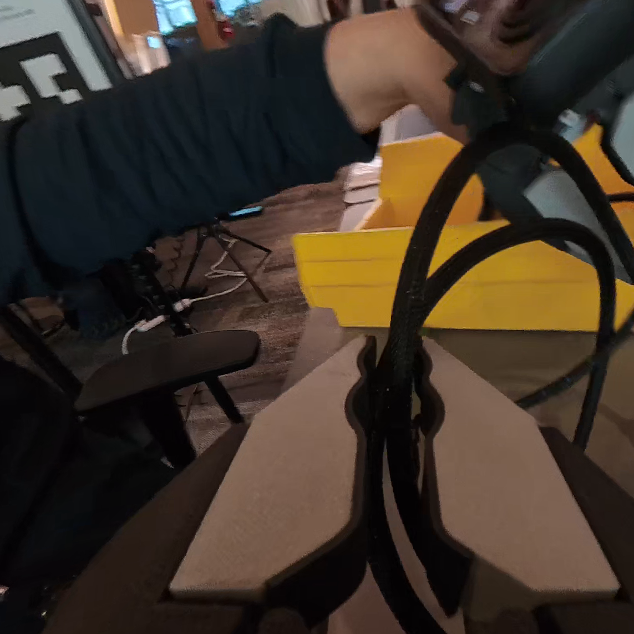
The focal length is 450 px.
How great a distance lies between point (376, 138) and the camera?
30.7cm

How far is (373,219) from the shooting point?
0.514 metres

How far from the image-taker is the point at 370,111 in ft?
0.937

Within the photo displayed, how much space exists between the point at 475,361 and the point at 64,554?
353mm

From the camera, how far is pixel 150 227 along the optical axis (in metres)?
0.379

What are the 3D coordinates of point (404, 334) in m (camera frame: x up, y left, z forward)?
(-0.005, -0.024, 0.116)

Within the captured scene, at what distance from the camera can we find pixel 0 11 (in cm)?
65.1

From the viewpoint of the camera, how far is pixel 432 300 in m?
0.123

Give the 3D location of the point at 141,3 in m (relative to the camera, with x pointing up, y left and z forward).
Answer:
(1.313, 0.691, 2.302)

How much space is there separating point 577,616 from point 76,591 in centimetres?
7.0

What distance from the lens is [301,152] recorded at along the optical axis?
1.006ft

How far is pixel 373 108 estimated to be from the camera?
0.928 feet

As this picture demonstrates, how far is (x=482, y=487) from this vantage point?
0.238 feet

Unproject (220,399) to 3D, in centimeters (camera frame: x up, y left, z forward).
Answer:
(-17.8, 18.8, 97.8)
